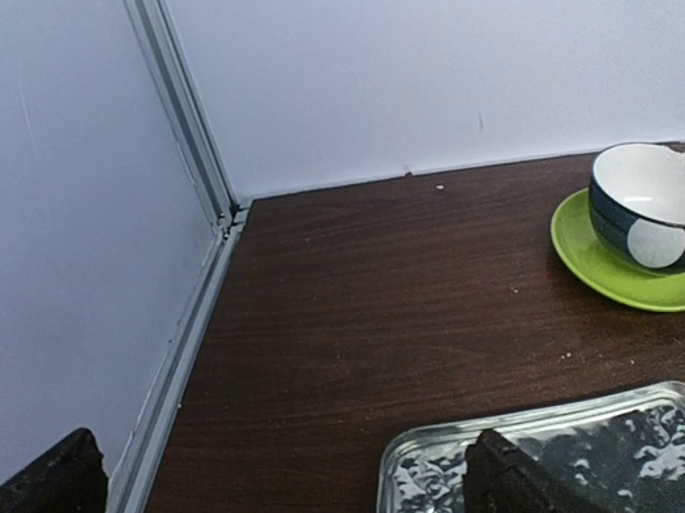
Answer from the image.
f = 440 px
**To center the gripper on the foil tray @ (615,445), go left or right? Tell me briefly.**
Looks like right.

**How much reach is still needed along the approach axis to get level with the foil tray? Tell me briefly.**
That'd be 4.3 cm.

**How much should the hand move up or down, in its own frame, to line up with the foil tray? Tell me briefly.**
Approximately 8.2 cm down.

